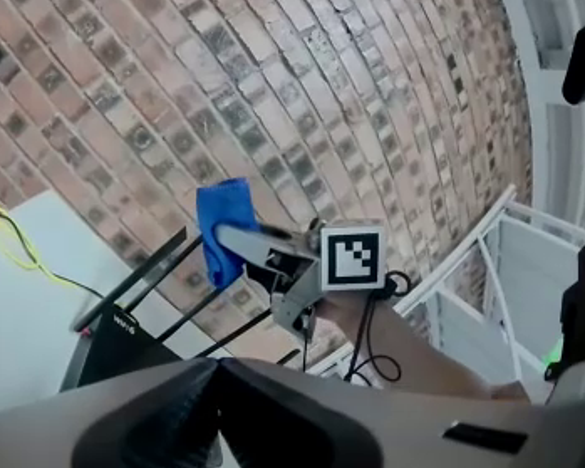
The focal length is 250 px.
> Which sits closer to the camera, the point at (88, 76) or the point at (47, 359), in this frame?
the point at (47, 359)
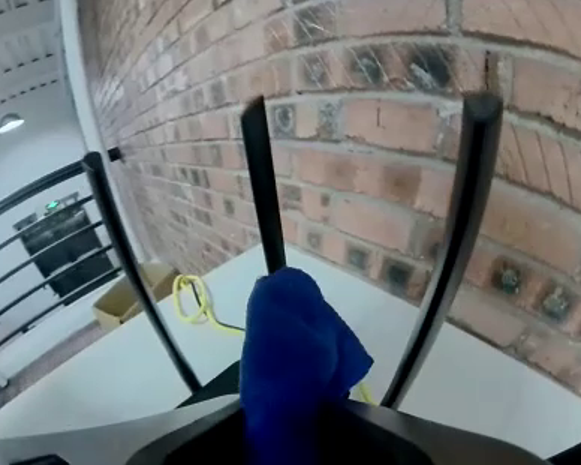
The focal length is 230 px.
> Which sits closer to the camera, the point at (195, 114) or the point at (384, 269), in this frame?
the point at (384, 269)
